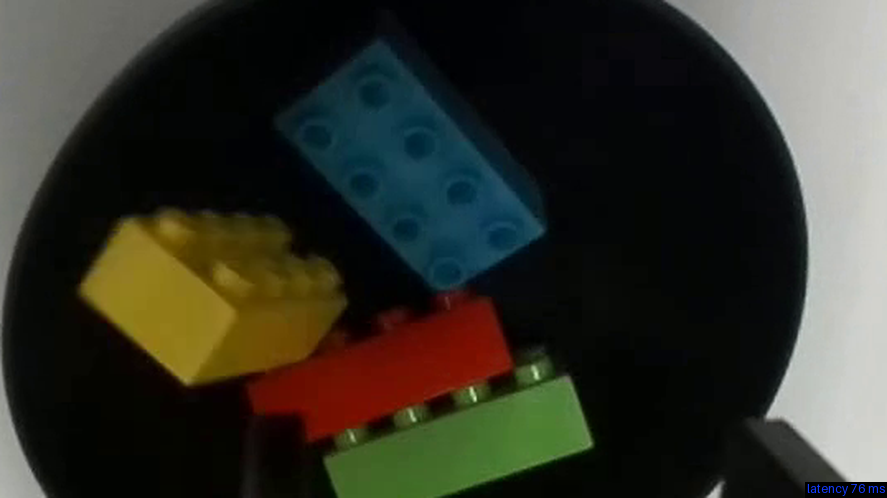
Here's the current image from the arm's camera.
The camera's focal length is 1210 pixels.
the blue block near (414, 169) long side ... 0.058 m
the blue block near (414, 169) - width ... 0.032 m
